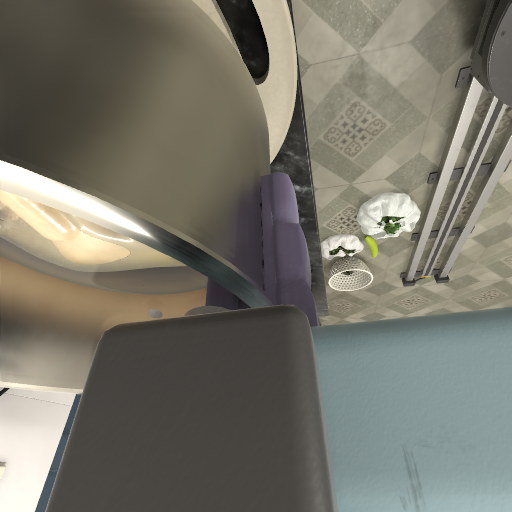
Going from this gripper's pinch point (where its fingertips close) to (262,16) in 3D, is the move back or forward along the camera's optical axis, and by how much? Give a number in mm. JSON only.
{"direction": "forward", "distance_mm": 88}

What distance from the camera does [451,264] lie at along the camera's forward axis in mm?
1726

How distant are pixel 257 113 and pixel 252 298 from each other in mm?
101

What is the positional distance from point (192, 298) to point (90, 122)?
162mm

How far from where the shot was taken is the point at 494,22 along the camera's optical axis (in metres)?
0.625

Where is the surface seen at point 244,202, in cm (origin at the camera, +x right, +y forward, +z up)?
(-0.4, 8.8, 1.6)

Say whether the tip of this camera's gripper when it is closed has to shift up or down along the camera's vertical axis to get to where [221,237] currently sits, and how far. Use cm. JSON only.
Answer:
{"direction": "down", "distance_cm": 2.1}

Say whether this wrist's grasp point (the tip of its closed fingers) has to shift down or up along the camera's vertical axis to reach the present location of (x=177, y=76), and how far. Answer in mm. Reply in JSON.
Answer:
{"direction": "up", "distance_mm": 28}

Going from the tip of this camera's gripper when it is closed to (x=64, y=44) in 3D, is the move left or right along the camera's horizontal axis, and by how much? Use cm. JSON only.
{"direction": "left", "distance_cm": 4.4}

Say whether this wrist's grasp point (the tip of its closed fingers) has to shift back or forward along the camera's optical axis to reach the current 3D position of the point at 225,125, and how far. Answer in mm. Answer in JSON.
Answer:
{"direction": "back", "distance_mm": 21}

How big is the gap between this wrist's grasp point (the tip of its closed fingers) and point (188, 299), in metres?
0.120

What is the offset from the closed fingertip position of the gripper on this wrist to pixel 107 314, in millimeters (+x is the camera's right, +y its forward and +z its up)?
(-107, 89, -68)

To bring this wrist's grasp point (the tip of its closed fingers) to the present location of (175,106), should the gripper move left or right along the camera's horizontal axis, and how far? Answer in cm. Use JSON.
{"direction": "left", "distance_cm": 2.2}

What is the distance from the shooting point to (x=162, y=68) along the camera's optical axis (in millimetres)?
82

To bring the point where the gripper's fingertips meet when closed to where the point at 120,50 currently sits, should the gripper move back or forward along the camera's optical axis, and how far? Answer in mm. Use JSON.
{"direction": "back", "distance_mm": 42}

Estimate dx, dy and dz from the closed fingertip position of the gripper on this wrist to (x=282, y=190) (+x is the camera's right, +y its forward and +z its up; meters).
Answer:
(0.009, -0.015, -0.002)

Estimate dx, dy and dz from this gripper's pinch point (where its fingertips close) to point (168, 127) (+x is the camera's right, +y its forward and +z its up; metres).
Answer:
(-0.022, -0.045, 0.006)

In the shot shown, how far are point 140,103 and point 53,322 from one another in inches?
7.03

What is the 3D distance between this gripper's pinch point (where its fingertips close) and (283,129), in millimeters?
187

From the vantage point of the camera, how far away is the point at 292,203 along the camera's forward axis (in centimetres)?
9.8
